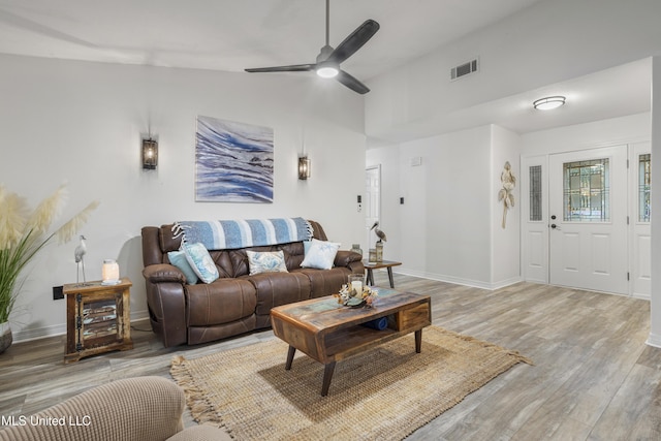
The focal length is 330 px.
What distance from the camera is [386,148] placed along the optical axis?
6.30 meters

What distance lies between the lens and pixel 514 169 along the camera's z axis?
521 centimetres

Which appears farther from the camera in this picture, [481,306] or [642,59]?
[481,306]

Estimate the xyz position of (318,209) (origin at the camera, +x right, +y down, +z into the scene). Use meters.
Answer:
(-0.17, -0.17, 4.76)

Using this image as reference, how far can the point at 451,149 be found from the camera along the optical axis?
5184 millimetres

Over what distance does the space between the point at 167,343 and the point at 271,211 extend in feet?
6.85

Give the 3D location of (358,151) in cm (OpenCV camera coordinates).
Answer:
(46, -111, 525)

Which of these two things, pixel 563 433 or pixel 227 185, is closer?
pixel 563 433

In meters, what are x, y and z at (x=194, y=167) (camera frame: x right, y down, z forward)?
(-1.55, -0.60, 3.73)

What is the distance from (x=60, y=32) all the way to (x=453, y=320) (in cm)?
434

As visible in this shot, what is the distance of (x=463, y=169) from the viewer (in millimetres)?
5031

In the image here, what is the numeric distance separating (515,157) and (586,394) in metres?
4.05

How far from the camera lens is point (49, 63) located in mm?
2973

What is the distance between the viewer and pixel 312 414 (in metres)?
1.81

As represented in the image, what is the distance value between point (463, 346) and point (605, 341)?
1.31m

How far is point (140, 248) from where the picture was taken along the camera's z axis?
343 cm

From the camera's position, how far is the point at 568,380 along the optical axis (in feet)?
7.19

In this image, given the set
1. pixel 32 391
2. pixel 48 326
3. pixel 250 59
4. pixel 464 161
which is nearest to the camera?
pixel 32 391

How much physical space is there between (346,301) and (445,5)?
2.96 m

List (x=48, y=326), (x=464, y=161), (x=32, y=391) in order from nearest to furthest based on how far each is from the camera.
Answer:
(x=32, y=391)
(x=48, y=326)
(x=464, y=161)

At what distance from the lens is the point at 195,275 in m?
2.98

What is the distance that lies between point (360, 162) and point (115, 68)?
3365 mm
